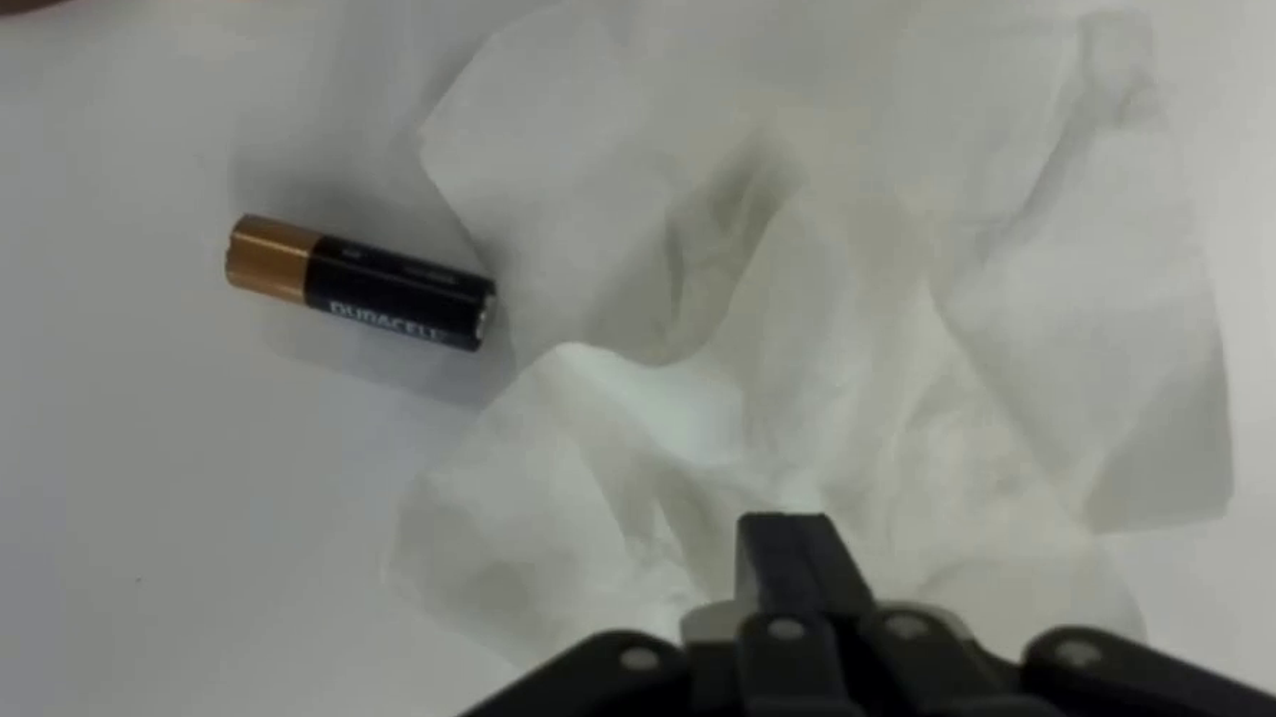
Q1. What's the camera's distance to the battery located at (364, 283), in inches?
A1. 7.2 in

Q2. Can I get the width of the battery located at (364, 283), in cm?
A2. 1.4 cm

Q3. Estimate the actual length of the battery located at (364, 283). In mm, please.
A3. 48 mm

